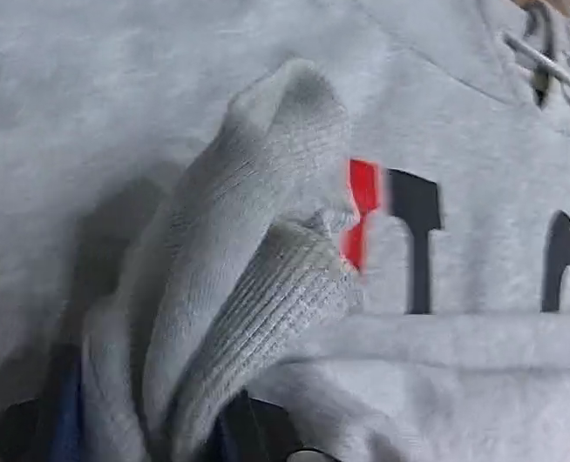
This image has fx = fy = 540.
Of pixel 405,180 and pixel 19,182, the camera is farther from pixel 405,180.
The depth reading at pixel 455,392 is 14.7 cm.
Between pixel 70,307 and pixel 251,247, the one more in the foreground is pixel 251,247.
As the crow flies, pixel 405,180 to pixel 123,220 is 11.0 cm.
